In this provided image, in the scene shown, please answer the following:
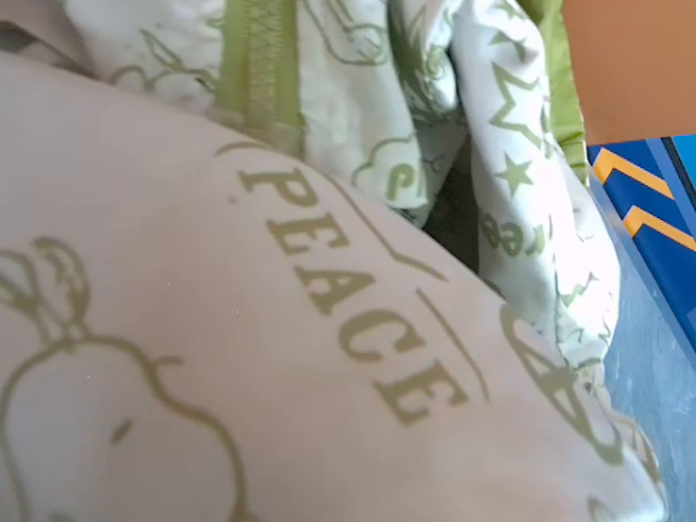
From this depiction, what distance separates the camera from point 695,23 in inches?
17.35

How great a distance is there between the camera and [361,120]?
13.3 centimetres

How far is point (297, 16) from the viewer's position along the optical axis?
12.9 centimetres

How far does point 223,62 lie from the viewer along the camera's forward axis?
13.5 centimetres

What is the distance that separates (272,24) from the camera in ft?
0.430

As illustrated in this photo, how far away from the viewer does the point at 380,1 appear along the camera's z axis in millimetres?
127

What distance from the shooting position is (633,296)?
2.120ft
